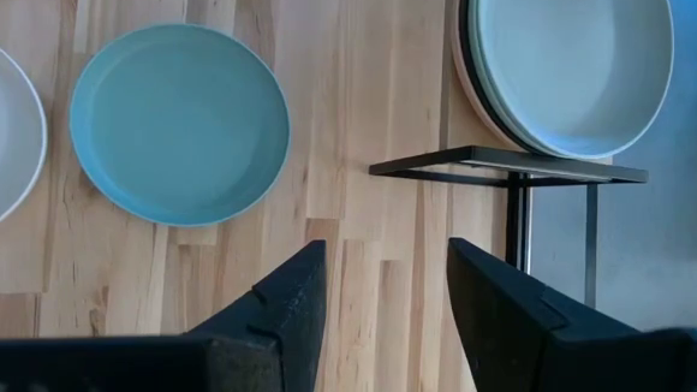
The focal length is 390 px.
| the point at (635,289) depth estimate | 73.0 inches. |
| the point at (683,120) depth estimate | 79.2 inches. |
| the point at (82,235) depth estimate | 13.4 inches. |
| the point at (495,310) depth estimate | 3.0 inches. |
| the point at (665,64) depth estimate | 12.5 inches. |
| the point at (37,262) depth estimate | 12.9 inches. |
